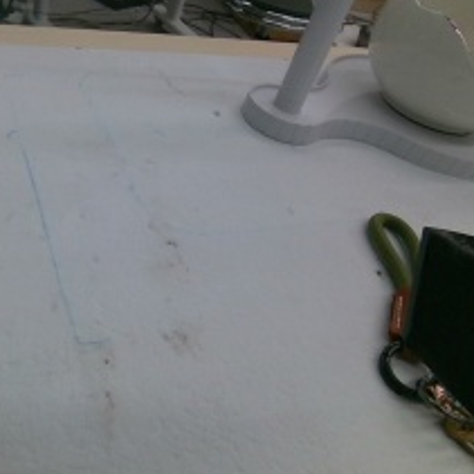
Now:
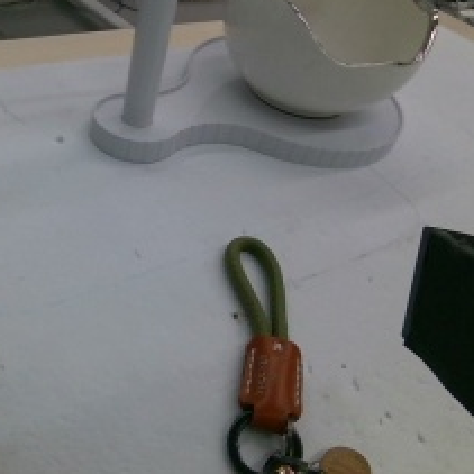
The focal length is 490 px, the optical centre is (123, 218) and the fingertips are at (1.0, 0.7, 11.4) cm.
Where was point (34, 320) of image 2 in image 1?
[209, 241]
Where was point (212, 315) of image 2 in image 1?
[358, 269]
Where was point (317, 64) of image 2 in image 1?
[466, 77]
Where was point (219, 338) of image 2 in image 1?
[365, 286]
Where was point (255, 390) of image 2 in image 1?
[402, 325]
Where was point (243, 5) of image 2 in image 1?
[397, 20]
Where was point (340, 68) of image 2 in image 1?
out of view
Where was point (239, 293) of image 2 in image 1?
[381, 256]
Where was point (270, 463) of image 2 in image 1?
[422, 383]
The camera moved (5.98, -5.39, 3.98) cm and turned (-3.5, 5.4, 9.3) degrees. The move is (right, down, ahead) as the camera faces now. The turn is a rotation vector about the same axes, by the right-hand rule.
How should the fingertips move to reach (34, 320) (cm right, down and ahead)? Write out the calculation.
In image 1: (209, 241)
Lens distortion: small
Without the rotation = (209, 241) rotated by (3.5, -5.4, -9.3) degrees = (162, 201)
Parallax in x = 162 − 34 = 128 px
Pixels from centre = 162 − 123 = 39 px
Depth = (focal length × move right − pixels from centre × move ahead) ÷ parallax = (490 × 5.98 − 39 × 3.98) ÷ 128 = (2930.2 − 155.22) ÷ 128 = 2774.98 ÷ 128 = 21.7 cm
Right of the camera = (x − centre x) × depth ÷ focal length = (34 − 123) × 21.7 ÷ 490 = -3.9 cm
Down from the camera = (y − centre y) × depth ÷ focal length = (320 − 218) × 21.7 ÷ 490 = 4.5 cm
Offset = (right, down, depth) − fingertips = (-3.9, 4.5, 21.7) − (1.0, 0.7, 11.4) = (-4.9, 3.8, 10.3) cm
Is that point where the fingertips would close? no
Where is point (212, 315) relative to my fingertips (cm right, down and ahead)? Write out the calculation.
In image 1: (358, 269)
Lens distortion: small
Without the rotation = (358, 269) rotated by (3.5, -5.4, -9.3) degrees = (306, 204)
Parallax in y = 204 − 315 = -111 px
Pixels from centre = 204 − 218 = -14 px
Depth = (focal length × move down − pixels from centre × move ahead) ÷ parallax = (490 × (-5.39) − (-14) × 3.98) ÷ (-111) = (-2641.1 − (-55.72)) ÷ (-111) = -2585.38 ÷ (-111) = 23.3 cm
Right of the camera = (x − centre x) × depth ÷ focal length = (212 − 123) × 23.3 ÷ 490 = 4.2 cm
Down from the camera = (y − centre y) × depth ÷ focal length = (315 − 218) × 23.3 ÷ 490 = 4.6 cm
Offset = (right, down, depth) − fingertips = (4.2, 4.6, 23.3) − (1.0, 0.7, 11.4) = (3.2, 3.9, 11.9) cm
Is that point where the fingertips would close? no
